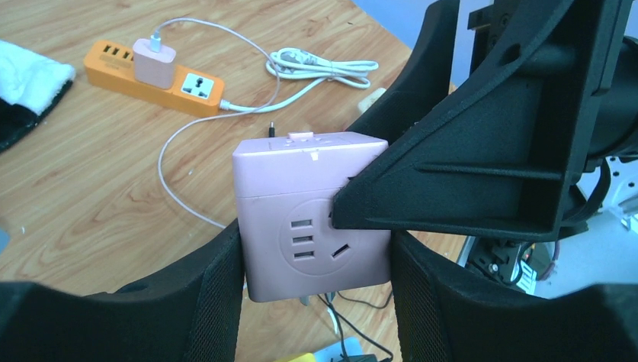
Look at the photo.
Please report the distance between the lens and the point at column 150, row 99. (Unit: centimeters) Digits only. 42.0
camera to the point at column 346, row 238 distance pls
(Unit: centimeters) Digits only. 12.4
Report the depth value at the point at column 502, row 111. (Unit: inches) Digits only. 4.5
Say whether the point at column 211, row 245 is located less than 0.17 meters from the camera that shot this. Yes.
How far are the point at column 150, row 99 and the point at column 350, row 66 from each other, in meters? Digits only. 0.307
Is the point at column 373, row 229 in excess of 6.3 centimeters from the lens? Yes.
